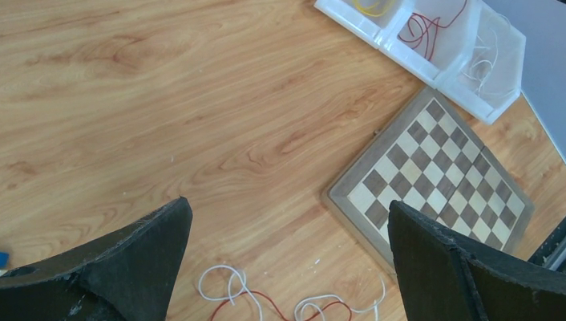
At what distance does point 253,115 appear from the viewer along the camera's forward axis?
0.466 m

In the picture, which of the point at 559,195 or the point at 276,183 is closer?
the point at 276,183

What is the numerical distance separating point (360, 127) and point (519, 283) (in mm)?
469

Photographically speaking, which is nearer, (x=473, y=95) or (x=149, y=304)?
(x=149, y=304)

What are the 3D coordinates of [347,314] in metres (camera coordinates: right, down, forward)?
(0.082, 0.195, 0.434)

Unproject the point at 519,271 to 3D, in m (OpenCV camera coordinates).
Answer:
(0.054, 0.025, 0.076)

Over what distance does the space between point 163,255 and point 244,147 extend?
0.334 m

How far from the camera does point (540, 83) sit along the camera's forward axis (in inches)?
28.99

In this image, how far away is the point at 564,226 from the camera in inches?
25.21

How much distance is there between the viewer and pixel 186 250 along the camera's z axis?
38.8 cm

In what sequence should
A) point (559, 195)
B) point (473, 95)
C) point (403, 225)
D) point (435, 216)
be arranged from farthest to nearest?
point (559, 195) → point (473, 95) → point (435, 216) → point (403, 225)

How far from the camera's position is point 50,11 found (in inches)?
16.11

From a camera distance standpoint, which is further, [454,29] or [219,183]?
[454,29]

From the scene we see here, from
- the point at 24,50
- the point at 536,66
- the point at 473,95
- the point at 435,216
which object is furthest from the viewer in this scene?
the point at 536,66

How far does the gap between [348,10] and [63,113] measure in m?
0.406

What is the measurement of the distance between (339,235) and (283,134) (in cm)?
15.5

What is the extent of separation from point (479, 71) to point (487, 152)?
15.8cm

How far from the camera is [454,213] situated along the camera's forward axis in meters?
0.510

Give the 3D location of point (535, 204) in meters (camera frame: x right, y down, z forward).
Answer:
(0.466, 0.080, 0.620)

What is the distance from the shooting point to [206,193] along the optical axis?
41.4 cm

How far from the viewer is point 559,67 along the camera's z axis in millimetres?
698

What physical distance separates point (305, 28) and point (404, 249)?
47.5cm

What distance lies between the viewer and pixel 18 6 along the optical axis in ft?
1.306
